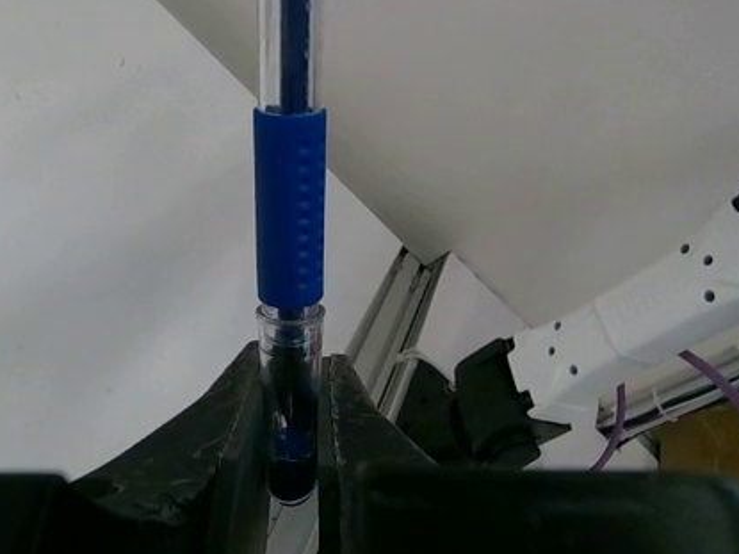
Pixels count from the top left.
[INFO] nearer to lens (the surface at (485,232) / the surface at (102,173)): surface at (102,173)
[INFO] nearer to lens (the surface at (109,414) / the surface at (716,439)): surface at (109,414)
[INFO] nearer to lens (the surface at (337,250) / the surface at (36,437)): surface at (36,437)
